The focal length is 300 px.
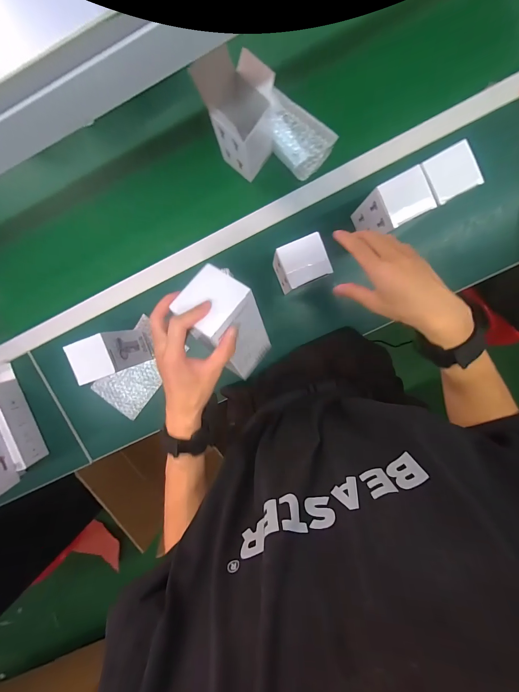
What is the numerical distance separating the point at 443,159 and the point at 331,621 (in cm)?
56.9

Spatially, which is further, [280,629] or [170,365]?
[170,365]

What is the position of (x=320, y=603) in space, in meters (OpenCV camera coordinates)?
(0.040, 0.167, 0.196)

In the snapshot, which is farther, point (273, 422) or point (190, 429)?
point (273, 422)

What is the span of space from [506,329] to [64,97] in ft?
4.097

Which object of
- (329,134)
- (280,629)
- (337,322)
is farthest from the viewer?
(337,322)

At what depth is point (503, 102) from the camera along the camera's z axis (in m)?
0.586

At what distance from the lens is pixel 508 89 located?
58.5 cm

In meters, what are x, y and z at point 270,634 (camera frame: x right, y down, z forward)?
(0.007, 0.178, 0.186)

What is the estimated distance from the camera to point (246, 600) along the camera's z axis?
0.219m

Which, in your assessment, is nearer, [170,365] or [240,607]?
[240,607]

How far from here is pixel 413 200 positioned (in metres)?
0.464

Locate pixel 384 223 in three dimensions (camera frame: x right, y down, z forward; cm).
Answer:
(20.6, -20.2, 50.0)

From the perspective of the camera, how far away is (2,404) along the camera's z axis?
639 millimetres

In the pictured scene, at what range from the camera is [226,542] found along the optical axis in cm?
26.7

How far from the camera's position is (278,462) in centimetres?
32.6

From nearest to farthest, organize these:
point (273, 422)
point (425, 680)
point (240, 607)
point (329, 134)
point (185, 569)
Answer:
1. point (425, 680)
2. point (240, 607)
3. point (185, 569)
4. point (273, 422)
5. point (329, 134)

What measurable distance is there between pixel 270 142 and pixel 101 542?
194.3 centimetres

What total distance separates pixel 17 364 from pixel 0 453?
197 mm

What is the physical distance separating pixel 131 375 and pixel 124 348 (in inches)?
5.50

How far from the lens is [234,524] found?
0.929 feet

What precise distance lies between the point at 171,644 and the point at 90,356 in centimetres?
42.1

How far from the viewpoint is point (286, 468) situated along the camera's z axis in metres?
0.310
